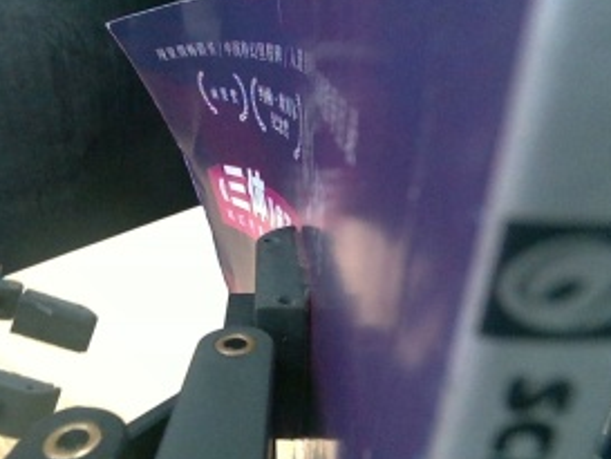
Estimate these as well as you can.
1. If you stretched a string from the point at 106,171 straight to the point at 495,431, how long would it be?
134.9 centimeters
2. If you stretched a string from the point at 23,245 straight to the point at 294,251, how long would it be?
126.3 centimeters
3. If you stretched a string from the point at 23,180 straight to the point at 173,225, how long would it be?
72.8 centimeters
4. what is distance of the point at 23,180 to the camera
111.0 centimeters
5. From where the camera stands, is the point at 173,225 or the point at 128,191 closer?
the point at 173,225
